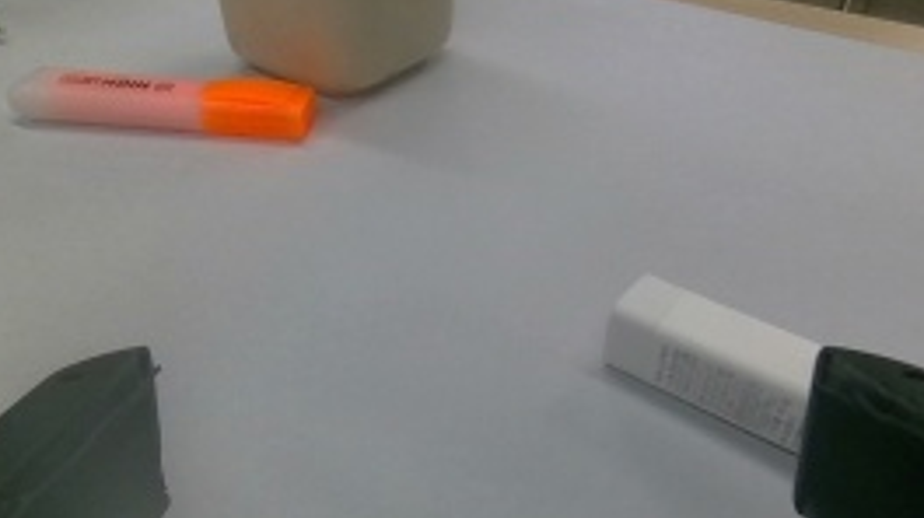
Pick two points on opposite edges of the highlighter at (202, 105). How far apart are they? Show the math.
Real size ~ 12.2 cm
Edge pixels: (8, 95), (312, 111)
Size in the image = sqrt((312 - 8)**2 + (111 - 95)**2) = 304 px
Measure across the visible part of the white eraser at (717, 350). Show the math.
Real size ~ 2.4 cm
Edge pixels: (694, 405), (734, 312)
Size in the image = sqrt((734 - 694)**2 + (405 - 312)**2) = 101 px
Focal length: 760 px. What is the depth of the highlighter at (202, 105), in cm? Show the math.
Depth = focal length * real size / size in the image = 760 * 12.2 / 304 = 30.5 cm
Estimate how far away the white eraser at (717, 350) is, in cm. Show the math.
Depth = focal length * real size / size in the image = 760 * 2.4 / 101 = 18.1 cm
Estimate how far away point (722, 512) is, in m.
0.166
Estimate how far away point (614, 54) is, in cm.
34.5
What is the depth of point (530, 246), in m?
0.238
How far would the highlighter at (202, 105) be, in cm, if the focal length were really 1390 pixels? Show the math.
Depth = focal length * real size / size in the image = 1390 * 12.2 / 304 = 55.8 cm
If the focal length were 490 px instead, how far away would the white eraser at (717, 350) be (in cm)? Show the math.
Depth = focal length * real size / size in the image = 490 * 2.4 / 101 = 11.6 cm
